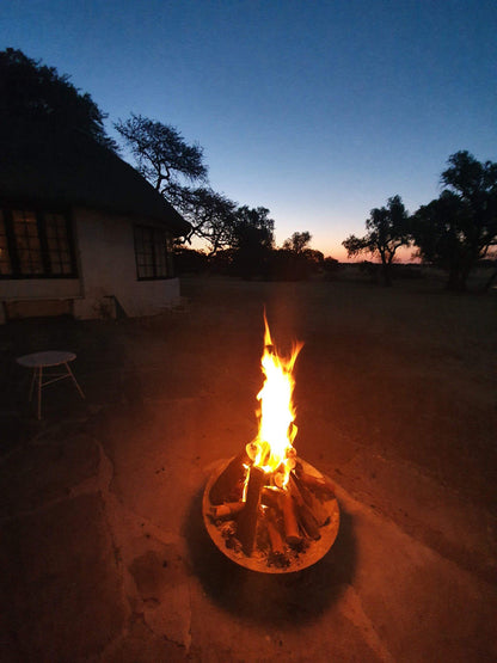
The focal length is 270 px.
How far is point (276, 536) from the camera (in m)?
1.858
